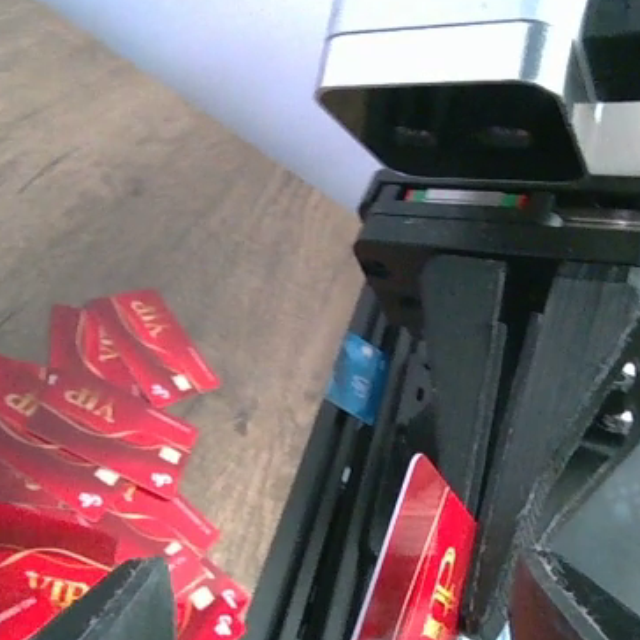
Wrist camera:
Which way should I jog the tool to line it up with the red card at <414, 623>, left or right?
right

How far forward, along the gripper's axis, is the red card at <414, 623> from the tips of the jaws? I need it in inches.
0.6 inches

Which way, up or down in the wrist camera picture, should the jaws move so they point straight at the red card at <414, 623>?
down

